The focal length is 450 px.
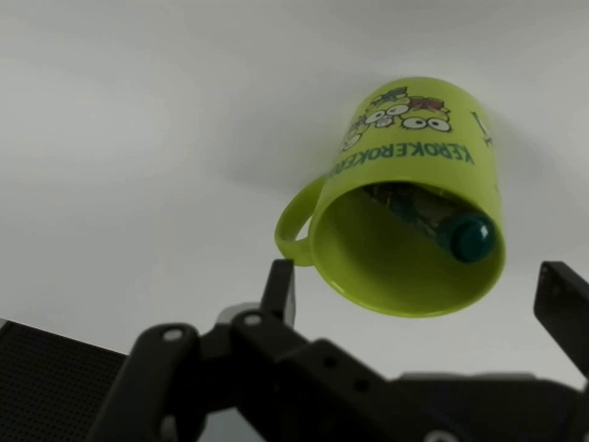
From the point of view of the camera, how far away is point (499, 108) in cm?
23.3

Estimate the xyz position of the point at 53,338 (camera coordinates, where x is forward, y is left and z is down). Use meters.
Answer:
(0.871, 0.441, 0.217)

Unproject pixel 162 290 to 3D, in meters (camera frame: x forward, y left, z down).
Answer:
(0.432, 0.122, 0.065)

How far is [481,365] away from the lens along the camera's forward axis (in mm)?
383

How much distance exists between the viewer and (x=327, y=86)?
0.826 ft

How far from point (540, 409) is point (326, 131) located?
0.689ft

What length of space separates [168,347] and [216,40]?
0.20 metres

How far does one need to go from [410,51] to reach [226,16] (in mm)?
99

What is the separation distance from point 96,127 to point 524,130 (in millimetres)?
273

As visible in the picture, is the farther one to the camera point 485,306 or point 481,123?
point 485,306

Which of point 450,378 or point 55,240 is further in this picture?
point 55,240

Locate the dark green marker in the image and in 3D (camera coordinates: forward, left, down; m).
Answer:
(436, 221), at (0.174, -0.056, 0.000)

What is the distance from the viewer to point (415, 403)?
0.08m

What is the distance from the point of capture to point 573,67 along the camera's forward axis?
0.21m

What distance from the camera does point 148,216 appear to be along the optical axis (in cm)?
36.6

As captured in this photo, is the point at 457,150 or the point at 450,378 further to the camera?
the point at 457,150

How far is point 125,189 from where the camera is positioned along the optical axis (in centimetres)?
35.3

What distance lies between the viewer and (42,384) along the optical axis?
2.682 ft
